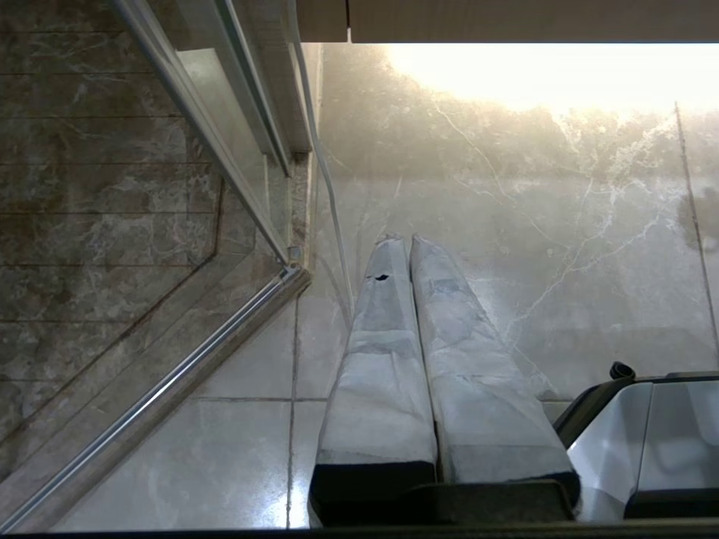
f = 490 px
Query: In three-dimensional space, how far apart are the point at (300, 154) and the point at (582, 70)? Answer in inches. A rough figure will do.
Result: approximately 18 inches
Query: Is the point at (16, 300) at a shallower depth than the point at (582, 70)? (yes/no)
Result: yes
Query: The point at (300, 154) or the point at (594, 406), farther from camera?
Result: the point at (300, 154)
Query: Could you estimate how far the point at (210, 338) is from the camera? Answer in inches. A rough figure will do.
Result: approximately 23 inches
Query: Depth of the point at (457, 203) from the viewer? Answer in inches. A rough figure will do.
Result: approximately 27 inches
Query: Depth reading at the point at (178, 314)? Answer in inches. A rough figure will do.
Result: approximately 24 inches
